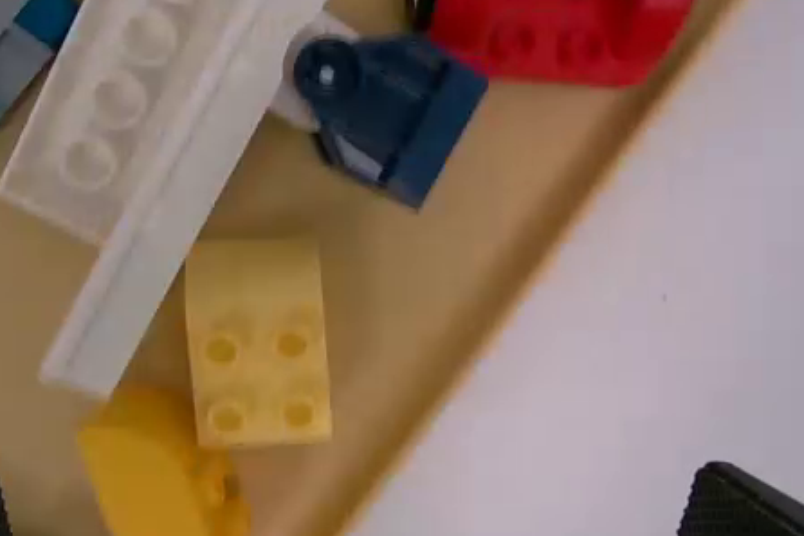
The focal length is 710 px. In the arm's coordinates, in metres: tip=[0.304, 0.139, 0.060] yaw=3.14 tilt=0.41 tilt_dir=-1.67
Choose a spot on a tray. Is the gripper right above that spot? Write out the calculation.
Tray: at (447, 325)
Where the gripper would land: (335, 384)
Error right in the image ≈ 0.030 m
Error up in the image ≈ 0.011 m
Image right, in the arm's axes = (cos(yaw), sin(yaw)) = (cos(3.14), sin(3.14)) = (-1.000, 0.002)
Image up, in the arm's axes = (-sin(yaw), cos(yaw)) = (-0.002, -1.000)
Move = error right × image right + error up × image up = 0.030 × (-1.000, 0.002) + 0.011 × (-0.002, -1.000) = (-0.030, -0.011) m
Goal = tip + move = (0.304, 0.139) + (-0.030, -0.011) = (0.274, 0.128) m
Distance to move = √((-0.030)² + (-0.011)²) = 0.032 m
Lined up (within 0.02 m)? 0.032 ≥ 0.02, so no
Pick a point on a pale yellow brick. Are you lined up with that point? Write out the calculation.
Pale yellow brick: at (260, 345)
Where the gripper would land: (335, 384)
Error right in the image ≈ -0.018 m
Error up in the image ≈ 0.010 m
Image right, in the arm's axes = (cos(yaw), sin(yaw)) = (cos(3.14), sin(3.14)) = (-1.000, 0.002)
Image up, in the arm's axes = (-sin(yaw), cos(yaw)) = (-0.002, -1.000)
Move = error right × image right + error up × image up = -0.018 × (-1.000, 0.002) + 0.010 × (-0.002, -1.000) = (0.018, -0.010) m
Goal = tip + move = (0.304, 0.139) + (0.018, -0.010) = (0.322, 0.129) m
Distance to move = √(0.018² + (-0.010)²) = 0.021 m
Lined up (within 0.02 m)? 0.021 ≥ 0.02, so no
